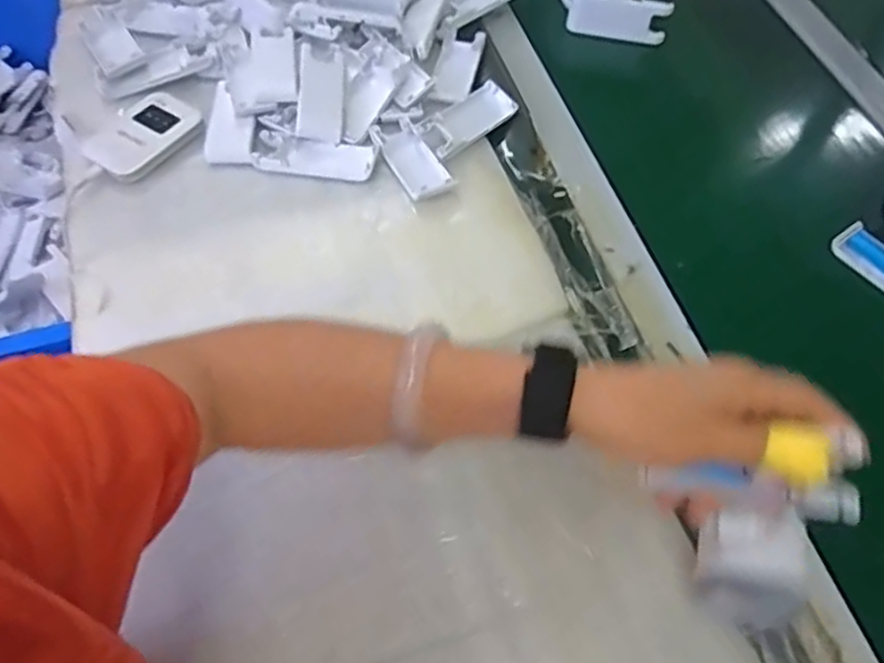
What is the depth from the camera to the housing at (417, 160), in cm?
55.6
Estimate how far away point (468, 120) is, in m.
0.577
